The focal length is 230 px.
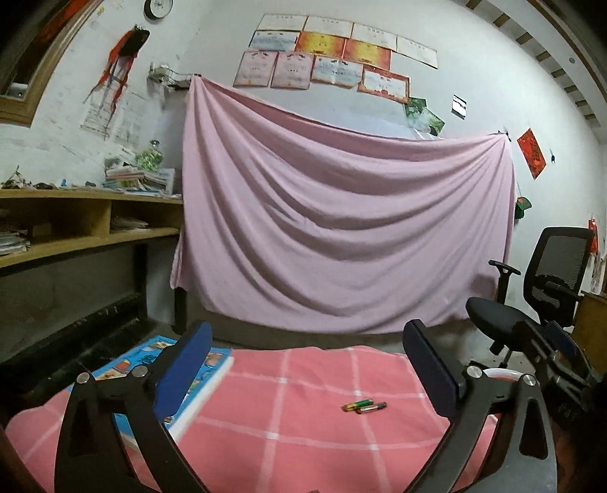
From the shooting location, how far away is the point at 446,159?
97.4 cm

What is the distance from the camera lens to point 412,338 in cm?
9.5

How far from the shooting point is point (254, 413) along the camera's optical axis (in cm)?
20.5

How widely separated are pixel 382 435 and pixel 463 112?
5.158ft

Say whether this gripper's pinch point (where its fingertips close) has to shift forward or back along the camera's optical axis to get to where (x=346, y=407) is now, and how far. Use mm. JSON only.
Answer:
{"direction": "forward", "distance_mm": 110}

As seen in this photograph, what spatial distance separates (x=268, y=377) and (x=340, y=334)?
92.1 cm

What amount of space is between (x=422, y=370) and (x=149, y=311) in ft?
4.756

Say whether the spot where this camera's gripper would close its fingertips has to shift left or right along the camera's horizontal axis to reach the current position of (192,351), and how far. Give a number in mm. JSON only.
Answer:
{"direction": "left", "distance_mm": 48}

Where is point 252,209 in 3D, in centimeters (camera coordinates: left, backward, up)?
(22.6, -97.3, 20.3)

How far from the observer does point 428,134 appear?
0.986 metres

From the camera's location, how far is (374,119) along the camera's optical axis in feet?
3.217

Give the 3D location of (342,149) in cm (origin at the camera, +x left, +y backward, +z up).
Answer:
(-16.8, -96.3, 47.9)

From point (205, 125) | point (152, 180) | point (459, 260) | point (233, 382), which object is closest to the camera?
point (233, 382)

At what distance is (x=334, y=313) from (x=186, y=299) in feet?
2.487

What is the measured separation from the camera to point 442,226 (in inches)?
40.02

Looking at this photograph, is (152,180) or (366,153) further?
(366,153)

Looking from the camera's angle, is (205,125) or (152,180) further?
(205,125)

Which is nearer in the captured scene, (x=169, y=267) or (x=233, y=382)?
(x=233, y=382)

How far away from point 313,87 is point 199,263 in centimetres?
102.1

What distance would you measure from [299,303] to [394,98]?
1159 mm

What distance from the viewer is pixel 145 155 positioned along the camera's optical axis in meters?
0.792

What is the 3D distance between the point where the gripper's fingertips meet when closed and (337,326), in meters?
0.957

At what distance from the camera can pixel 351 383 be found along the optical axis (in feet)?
0.945

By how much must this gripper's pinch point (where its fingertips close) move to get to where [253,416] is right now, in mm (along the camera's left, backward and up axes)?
(54, -70, -135)

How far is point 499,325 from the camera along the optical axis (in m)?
0.605

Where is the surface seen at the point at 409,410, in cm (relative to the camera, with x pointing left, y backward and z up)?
(-14.0, -23.8, -20.5)

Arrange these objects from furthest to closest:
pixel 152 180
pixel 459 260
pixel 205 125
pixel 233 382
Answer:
pixel 459 260 > pixel 205 125 > pixel 152 180 > pixel 233 382
